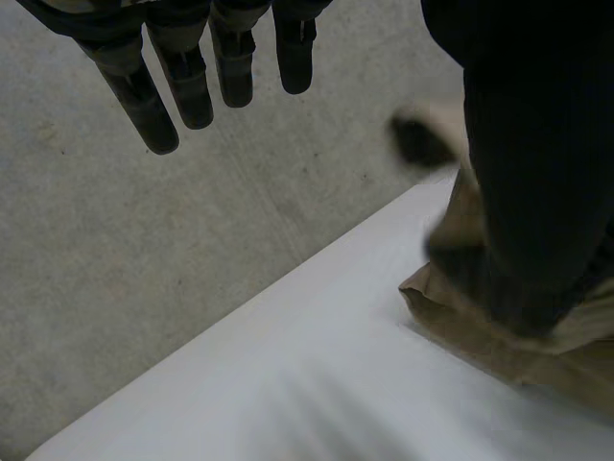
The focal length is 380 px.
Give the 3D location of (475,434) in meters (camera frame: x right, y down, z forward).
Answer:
(0.112, 0.134, 0.249)

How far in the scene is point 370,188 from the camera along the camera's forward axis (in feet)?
2.62

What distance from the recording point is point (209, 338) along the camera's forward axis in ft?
2.08

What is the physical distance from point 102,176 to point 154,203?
0.298 ft

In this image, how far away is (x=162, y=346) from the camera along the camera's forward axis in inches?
25.98

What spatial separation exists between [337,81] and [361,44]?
0.324ft

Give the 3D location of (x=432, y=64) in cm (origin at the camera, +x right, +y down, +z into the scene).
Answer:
(28.0, -38.1, 84.4)

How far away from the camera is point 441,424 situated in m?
0.27

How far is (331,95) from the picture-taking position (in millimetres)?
755

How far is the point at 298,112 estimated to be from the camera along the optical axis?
0.73m

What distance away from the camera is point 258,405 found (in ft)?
1.28

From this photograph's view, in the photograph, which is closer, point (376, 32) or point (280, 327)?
point (280, 327)

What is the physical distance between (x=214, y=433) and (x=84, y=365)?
1.177 feet

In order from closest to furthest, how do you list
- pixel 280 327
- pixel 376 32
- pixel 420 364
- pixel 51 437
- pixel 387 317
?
pixel 420 364 → pixel 387 317 → pixel 280 327 → pixel 51 437 → pixel 376 32

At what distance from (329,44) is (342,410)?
2.226ft

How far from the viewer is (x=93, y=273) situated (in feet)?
2.02

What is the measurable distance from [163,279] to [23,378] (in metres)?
0.26

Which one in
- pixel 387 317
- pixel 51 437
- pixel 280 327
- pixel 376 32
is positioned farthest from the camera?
pixel 376 32

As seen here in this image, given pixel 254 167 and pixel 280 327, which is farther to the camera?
pixel 254 167

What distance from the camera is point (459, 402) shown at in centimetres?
27.6

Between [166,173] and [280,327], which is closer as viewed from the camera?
[280,327]

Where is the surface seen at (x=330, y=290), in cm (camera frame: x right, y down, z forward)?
(3.3, 8.4, 55.5)

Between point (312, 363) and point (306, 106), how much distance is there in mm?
509
